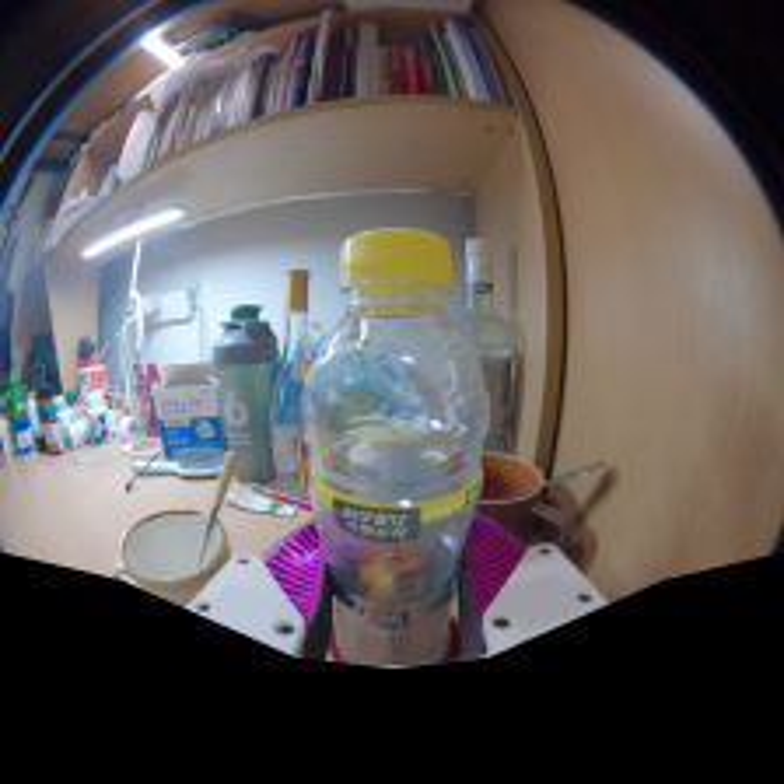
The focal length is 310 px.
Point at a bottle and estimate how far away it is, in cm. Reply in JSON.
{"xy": [397, 407], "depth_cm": 7.5}
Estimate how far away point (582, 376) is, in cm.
22.5
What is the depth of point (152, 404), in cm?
47.5
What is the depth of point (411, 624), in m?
0.091
